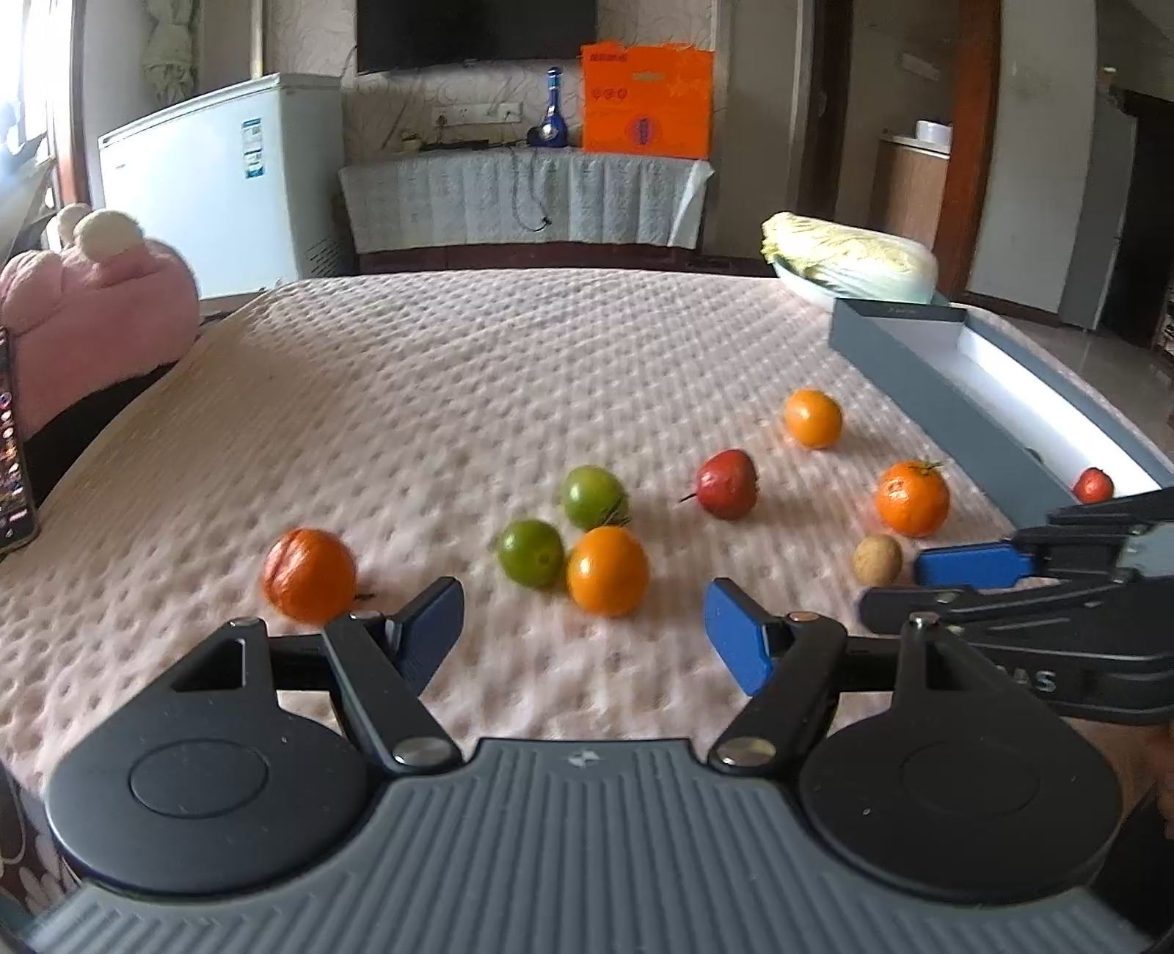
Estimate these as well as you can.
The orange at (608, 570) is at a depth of 19.3 centimetres.
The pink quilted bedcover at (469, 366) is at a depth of 37.7 centimetres.
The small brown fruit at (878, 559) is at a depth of 20.6 centimetres.
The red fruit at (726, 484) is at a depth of 23.9 centimetres.
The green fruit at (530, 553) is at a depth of 20.7 centimetres.
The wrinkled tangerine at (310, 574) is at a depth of 18.1 centimetres.
